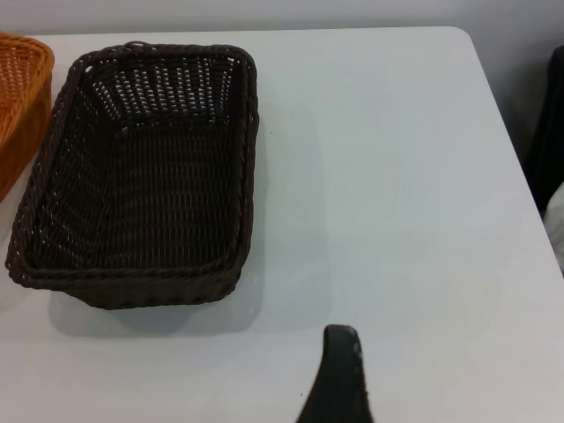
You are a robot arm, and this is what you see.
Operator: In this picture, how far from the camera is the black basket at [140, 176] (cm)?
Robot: 58.0cm
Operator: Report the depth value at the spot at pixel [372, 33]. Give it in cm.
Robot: 70.8cm
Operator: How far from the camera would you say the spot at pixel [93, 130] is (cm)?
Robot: 57.7cm
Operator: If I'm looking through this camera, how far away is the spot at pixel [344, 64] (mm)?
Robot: 671mm
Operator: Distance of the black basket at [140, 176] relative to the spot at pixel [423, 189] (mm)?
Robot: 302mm
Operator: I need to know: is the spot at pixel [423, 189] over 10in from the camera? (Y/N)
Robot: Y
